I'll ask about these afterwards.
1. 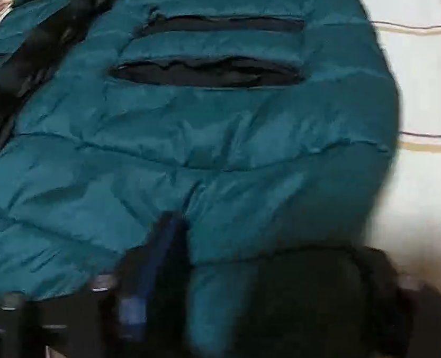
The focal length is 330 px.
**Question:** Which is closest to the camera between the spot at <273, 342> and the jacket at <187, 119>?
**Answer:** spot at <273, 342>

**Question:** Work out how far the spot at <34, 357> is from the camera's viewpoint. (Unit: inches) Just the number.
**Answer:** 2.4

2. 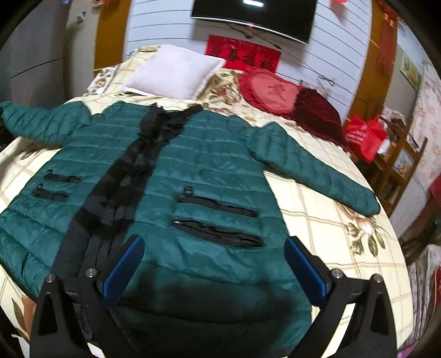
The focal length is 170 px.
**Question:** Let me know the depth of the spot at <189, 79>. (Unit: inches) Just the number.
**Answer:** 26.7

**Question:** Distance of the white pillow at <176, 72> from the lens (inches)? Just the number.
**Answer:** 25.8

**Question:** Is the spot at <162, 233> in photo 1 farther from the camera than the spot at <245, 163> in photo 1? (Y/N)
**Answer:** N

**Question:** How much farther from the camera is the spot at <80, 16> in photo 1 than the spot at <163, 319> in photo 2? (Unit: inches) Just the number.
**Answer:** 5.3

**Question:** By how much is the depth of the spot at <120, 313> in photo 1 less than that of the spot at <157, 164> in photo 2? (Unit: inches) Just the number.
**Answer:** 6.2

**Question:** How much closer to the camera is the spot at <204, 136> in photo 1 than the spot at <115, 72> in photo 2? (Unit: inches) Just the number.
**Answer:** 22.0

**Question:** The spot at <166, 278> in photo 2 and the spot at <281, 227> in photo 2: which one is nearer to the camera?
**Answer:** spot at <166, 278> in photo 2

